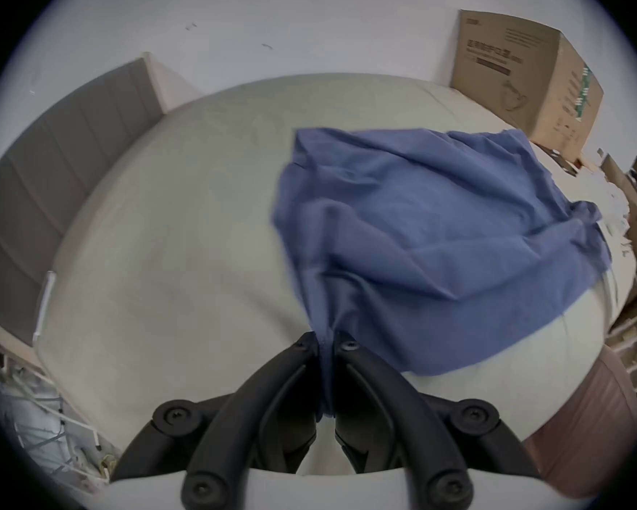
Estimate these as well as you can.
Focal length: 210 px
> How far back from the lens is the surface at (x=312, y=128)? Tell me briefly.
Around 284 millimeters.
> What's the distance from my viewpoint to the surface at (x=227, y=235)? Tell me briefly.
185 millimeters.
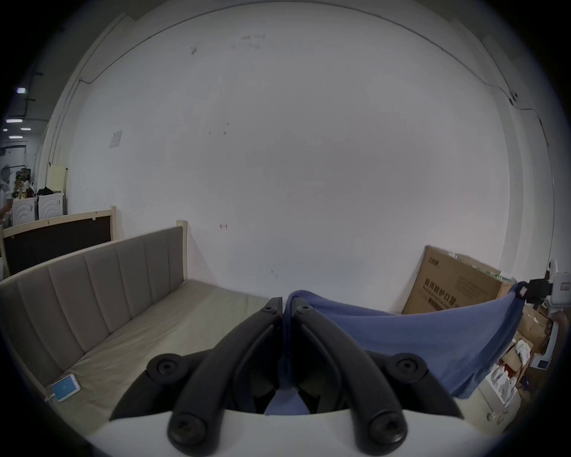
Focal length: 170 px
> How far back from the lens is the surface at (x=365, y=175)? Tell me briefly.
Around 830 millimeters.
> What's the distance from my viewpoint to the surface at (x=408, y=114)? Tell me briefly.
730 millimeters.
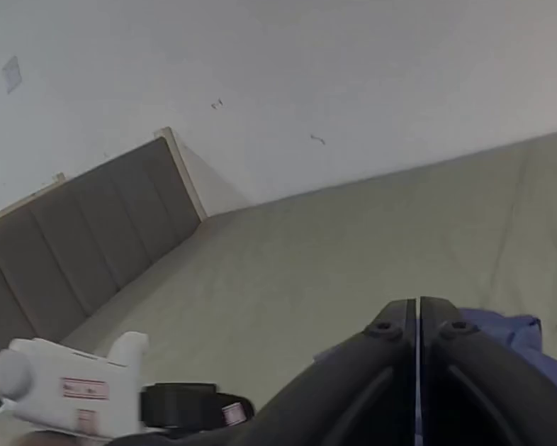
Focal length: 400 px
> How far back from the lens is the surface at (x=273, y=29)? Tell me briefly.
Around 1190 millimeters.
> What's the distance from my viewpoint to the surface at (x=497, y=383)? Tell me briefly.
68 millimeters.
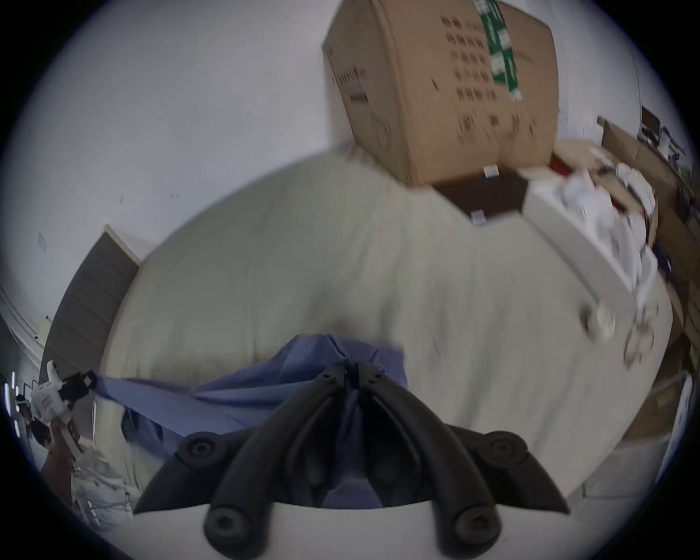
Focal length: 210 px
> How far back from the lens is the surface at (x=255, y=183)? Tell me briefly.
Around 781 millimeters.
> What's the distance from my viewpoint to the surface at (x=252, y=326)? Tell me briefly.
302 millimeters.
